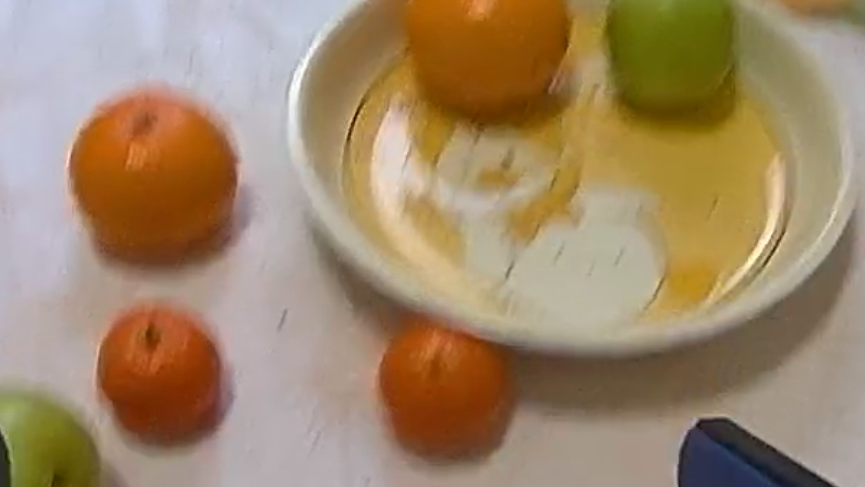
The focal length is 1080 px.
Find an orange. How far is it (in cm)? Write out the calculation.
Location: (484, 25)
Edge pixels: (409, 56), (569, 16)
Apparent size = sqrt((569 - 409)**2 + (56 - 16)**2) = 165 px
Physical size ~ 5.9 cm
Depth = focal length * physical size / apparent size = 1080 * 5.9 / 165 = 38.6 cm
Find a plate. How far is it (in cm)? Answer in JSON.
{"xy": [589, 227], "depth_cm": 35.8}
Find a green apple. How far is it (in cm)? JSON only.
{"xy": [669, 31], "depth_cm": 36.9}
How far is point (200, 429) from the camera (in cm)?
32.1
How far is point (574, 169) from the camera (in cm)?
37.7
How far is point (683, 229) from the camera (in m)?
0.353
